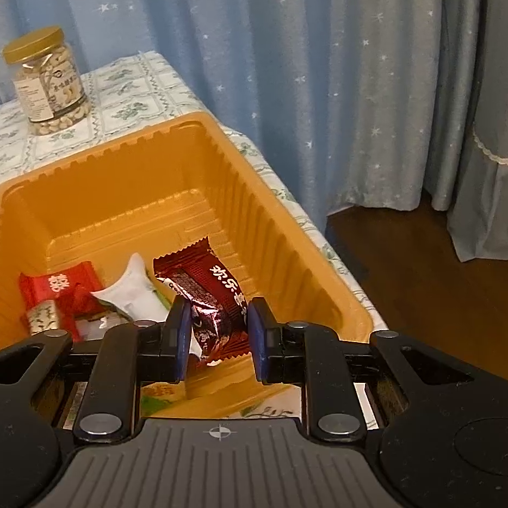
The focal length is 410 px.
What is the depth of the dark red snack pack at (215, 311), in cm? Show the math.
True span ≈ 4.4 cm
Opposite edges: (179, 250), (241, 355)
Span in the image = √((241 - 179)² + (355 - 250)²) = 122 px
Depth = focal length × true span / span in the image = 410 × 4.4 / 122 = 14.8 cm
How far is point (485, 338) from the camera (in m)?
0.945
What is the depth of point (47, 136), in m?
0.539
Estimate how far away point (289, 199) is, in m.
0.358
